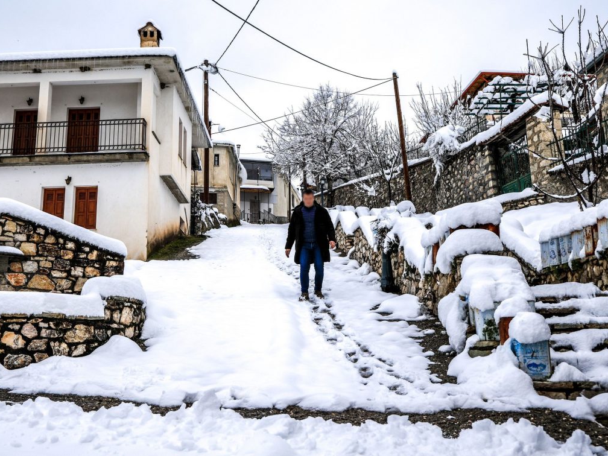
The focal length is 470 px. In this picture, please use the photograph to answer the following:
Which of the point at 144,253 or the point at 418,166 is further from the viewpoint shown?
the point at 418,166

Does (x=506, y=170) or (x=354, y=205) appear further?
(x=354, y=205)

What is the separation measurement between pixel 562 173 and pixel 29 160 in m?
12.5

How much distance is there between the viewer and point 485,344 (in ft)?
14.1

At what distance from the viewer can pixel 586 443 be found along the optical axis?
2.82 m

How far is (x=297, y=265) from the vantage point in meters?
10.9

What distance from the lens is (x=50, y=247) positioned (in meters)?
5.98

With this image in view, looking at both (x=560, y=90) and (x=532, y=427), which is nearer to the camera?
(x=532, y=427)

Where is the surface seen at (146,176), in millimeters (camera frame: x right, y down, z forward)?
(-4070, -1332, 11928)

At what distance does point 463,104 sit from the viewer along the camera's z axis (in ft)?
63.9

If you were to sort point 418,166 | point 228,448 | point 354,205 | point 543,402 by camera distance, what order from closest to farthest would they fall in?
point 228,448 → point 543,402 → point 418,166 → point 354,205

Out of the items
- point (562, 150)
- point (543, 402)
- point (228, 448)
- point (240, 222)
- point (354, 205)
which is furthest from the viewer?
point (240, 222)

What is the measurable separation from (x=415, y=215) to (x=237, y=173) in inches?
1035

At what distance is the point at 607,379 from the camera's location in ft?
11.8

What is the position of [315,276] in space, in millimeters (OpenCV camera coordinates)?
(184, 775, 7538)

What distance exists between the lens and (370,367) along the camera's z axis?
4563mm

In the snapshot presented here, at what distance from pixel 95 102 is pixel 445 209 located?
36.7 feet

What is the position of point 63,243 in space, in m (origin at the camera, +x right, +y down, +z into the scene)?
(-3.19, 0.20, 6.06)

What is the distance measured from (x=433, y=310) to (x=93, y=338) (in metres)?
4.15

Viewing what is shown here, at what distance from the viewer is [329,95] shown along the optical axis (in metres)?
27.3

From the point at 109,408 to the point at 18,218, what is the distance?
3618mm

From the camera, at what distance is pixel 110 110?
13.3 metres

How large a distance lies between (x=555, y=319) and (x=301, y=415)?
2537 mm
